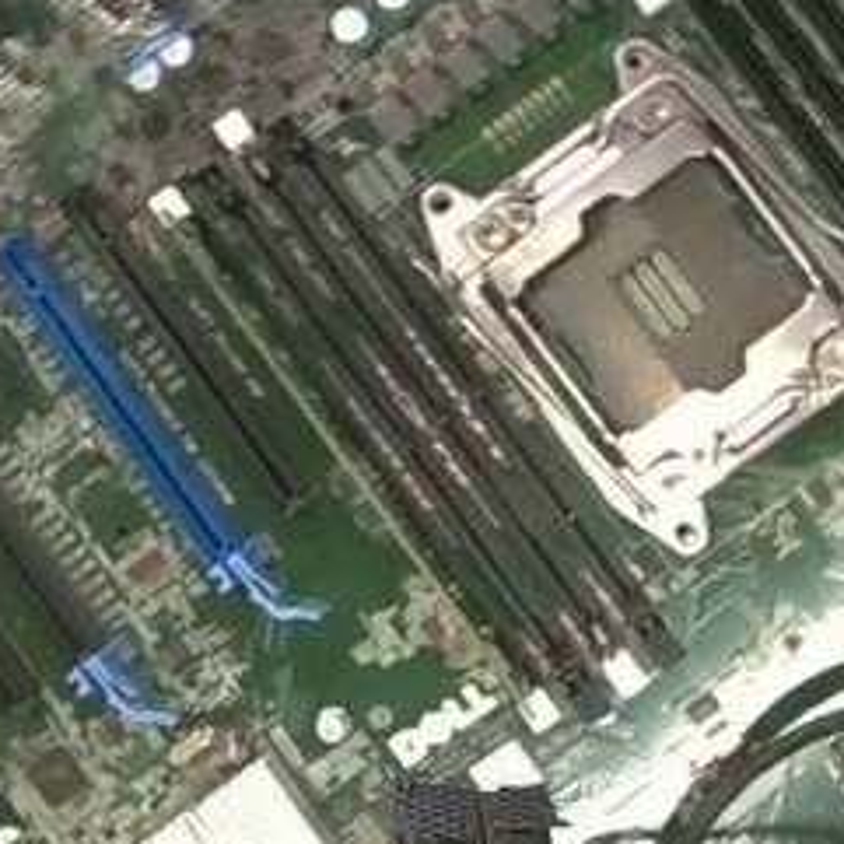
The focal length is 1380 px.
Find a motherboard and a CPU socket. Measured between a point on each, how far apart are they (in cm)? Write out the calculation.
Motherboard: at (485, 306), depth ≈ 31.9 cm
CPU socket: at (656, 281), depth ≈ 31.6 cm
Difference across the image ≈ 3.9 cm
Depth difference = 31.9 - 31.6 = 0.3 cm
Total distance = sqrt(difference across the image^2 + depth difference^2) = sqrt(3.9^2 + 0.3^2) = 3.9 cm
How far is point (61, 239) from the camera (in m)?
0.329
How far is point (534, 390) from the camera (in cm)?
30.9
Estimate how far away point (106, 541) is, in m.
0.327
